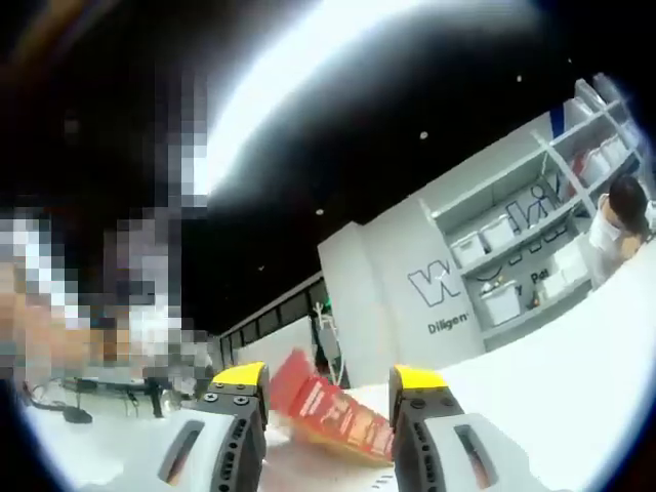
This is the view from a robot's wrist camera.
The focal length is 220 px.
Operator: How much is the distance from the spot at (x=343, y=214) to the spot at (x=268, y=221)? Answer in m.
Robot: 0.976 meters
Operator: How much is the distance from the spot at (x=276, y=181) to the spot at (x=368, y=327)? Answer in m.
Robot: 1.929 meters
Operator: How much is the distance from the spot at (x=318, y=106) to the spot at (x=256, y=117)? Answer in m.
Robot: 0.510 meters
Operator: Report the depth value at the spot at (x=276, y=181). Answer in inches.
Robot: 81.6 inches
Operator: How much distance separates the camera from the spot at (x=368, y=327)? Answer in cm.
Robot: 247.1 centimeters
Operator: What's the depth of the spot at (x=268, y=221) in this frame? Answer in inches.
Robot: 101.5 inches
